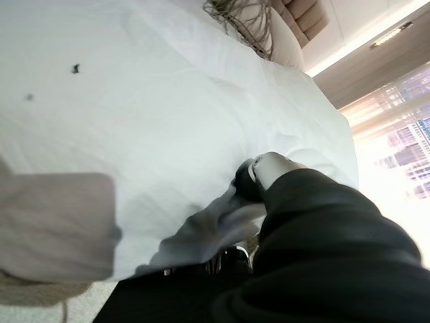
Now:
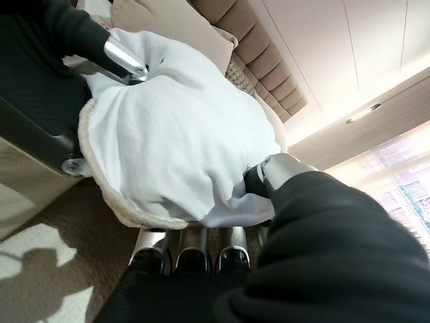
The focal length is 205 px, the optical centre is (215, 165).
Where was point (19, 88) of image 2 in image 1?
out of view
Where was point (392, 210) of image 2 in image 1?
[407, 147]
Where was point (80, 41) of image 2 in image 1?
moved
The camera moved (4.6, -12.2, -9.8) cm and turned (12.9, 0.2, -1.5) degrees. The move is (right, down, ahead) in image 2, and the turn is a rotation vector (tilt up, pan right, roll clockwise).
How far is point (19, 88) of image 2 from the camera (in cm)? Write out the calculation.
Same point in image 1: out of view, so can't triangulate
Estimated depth ~ 10.2 cm
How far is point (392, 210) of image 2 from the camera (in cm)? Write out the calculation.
Same point in image 1: (407, 147)
Lens distortion: small
With the camera's turn undone = (407, 147) rotated by (-12.9, -0.2, 1.5) degrees = (407, 198)
Parallax in x = 407 - 392 = 15 px
Pixels from centre = 407 - 215 = 192 px
Depth = (focal length * move right - pixels from centre * move ahead) / parallax = (205 * 4.6 - 192 * (-9.8)) / 15 = (943 - (-1881.6)) / 15 = 2824.6 / 15 = 188.3 cm
